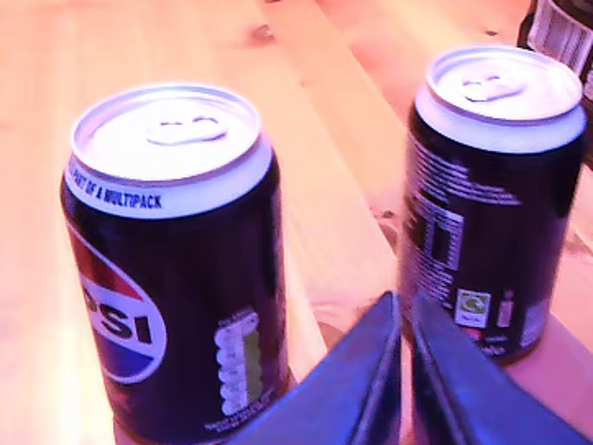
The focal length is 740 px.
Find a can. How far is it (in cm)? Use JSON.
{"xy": [173, 174], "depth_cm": 20.3}
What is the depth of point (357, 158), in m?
0.419
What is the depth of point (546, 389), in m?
0.291
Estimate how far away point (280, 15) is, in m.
0.578
